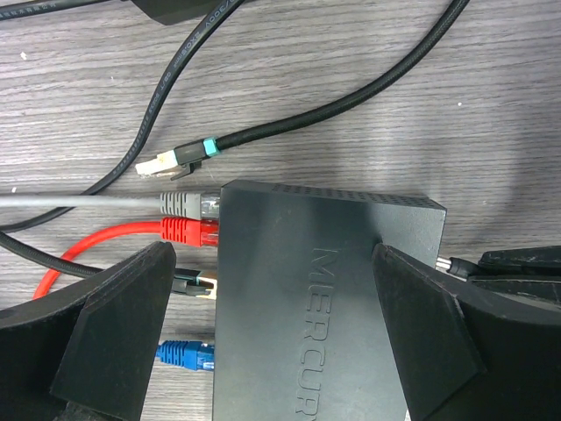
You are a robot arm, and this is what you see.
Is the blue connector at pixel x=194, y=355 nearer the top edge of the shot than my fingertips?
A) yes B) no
B) no
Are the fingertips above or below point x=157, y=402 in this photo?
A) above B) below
A) above
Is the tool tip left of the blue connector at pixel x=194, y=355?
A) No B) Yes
A) No
